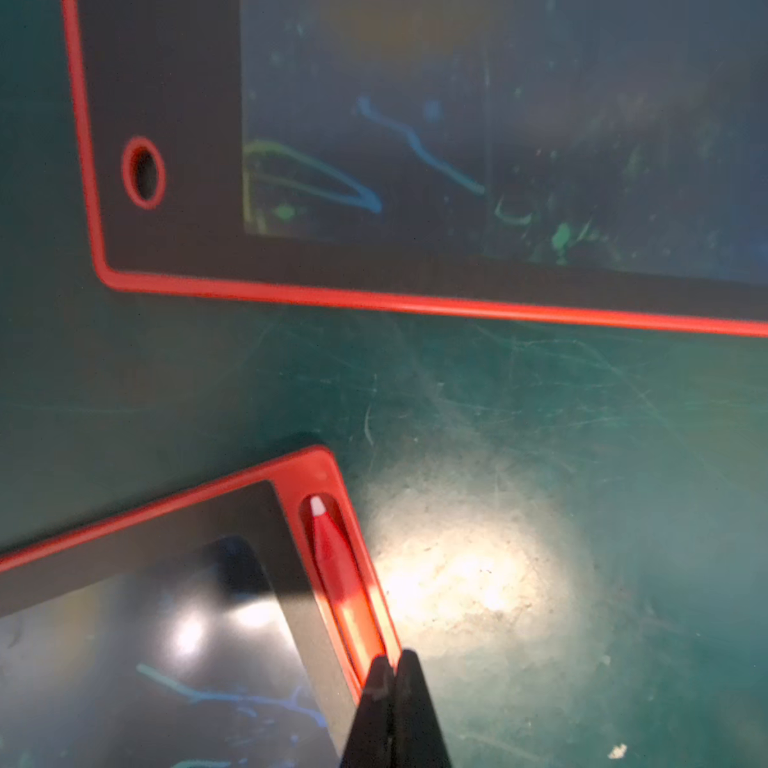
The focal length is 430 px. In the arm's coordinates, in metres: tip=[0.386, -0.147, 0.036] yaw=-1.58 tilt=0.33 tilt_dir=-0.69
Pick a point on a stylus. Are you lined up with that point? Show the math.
Stylus: pixel (336, 566)
Going straight down, the gripper lands at: (378, 601)
Error right in the picture: about -0.011 m
Error up in the picture: about 0.012 m
Picture right, in the arm's axes = (cos(yaw), sin(yaw)) = (cos(-1.58), sin(-1.58)) = (-0.009, -1.000)
Picture up, in the arm's axes = (-sin(yaw), cos(yaw)) = (1.000, -0.009)
Move = error right * picture right + error up * picture up = -0.011 * (-0.009, -1.000) + 0.012 * (1.000, -0.009) = (0.012, 0.011) m
New position = tip + move = (0.386, -0.147) + (0.012, 0.011) = (0.398, -0.136) m
Length of the move = sqrt(0.012^2 + 0.011^2) = 0.016 m
Lined up (within 0.02 m)? 0.016 < 0.02, so yes
